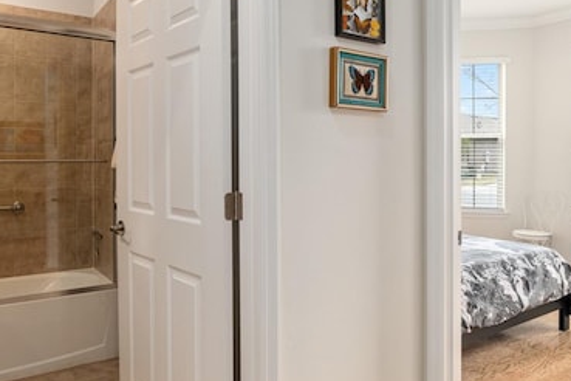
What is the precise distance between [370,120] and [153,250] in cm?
102

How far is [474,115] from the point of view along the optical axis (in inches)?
233

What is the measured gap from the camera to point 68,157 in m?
3.69

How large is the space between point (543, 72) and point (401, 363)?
4718 millimetres

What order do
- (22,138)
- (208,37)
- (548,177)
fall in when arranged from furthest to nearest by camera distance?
1. (548,177)
2. (22,138)
3. (208,37)

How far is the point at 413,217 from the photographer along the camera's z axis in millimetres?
2023

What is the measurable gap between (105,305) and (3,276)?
0.82m

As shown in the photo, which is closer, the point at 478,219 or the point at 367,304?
the point at 367,304

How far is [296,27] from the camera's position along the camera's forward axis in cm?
162

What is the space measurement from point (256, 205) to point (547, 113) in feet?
16.5

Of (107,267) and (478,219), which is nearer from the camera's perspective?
(107,267)

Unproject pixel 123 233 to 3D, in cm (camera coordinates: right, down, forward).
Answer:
(-76, 19, 231)

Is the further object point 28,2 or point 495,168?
point 495,168

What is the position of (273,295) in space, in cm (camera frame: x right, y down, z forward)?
(-4, 33, 161)

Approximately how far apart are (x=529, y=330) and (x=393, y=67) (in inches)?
115

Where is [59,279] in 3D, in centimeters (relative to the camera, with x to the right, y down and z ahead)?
(-164, 64, 361)

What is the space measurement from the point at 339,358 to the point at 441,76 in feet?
3.70

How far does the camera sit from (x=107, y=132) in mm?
3608

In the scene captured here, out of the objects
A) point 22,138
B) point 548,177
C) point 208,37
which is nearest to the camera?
point 208,37

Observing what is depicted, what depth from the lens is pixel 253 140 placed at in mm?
1587

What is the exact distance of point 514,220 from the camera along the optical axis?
5.81 m

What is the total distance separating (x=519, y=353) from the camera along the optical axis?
3.45 m

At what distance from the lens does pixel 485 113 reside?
19.3 ft
